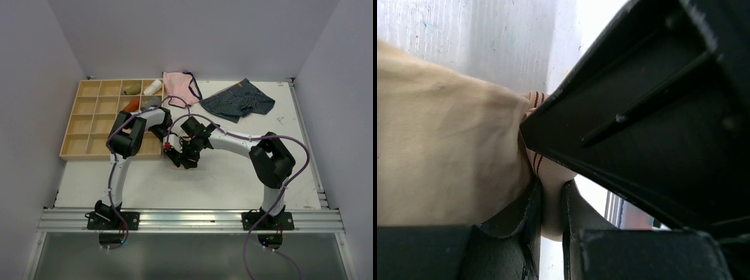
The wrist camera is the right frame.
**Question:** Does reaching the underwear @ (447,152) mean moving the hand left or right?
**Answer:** left

